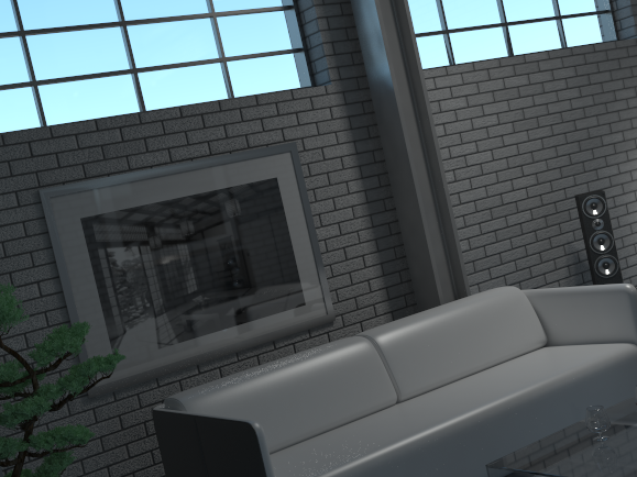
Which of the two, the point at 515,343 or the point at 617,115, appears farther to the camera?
the point at 617,115

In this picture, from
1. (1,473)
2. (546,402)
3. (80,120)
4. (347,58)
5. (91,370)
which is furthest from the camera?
(347,58)

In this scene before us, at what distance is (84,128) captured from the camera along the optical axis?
4684 millimetres

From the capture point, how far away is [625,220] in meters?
6.92

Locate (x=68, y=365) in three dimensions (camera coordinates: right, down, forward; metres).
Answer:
(-1.17, 0.60, 4.52)

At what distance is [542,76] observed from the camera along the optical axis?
259 inches

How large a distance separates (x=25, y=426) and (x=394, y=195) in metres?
2.93

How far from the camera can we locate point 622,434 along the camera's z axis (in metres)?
3.62

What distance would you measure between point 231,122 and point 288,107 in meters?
0.38

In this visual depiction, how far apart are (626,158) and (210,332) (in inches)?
140

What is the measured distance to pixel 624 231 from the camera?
691cm

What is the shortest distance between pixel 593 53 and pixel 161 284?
370 cm

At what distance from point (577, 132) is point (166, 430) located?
12.7 ft

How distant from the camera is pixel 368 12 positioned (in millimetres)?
5469

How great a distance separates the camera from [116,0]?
5.06 m

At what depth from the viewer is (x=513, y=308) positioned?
5146mm

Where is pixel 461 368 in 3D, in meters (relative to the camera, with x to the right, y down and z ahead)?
(0.70, 0.64, 4.82)

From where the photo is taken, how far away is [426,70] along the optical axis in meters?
5.98

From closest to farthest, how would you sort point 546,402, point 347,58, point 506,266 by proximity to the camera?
point 546,402, point 347,58, point 506,266

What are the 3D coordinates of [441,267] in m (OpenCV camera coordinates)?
(0.70, 0.17, 5.62)

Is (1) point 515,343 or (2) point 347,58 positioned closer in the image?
(1) point 515,343

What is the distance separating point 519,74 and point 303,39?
63.1 inches

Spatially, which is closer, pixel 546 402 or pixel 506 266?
pixel 546 402
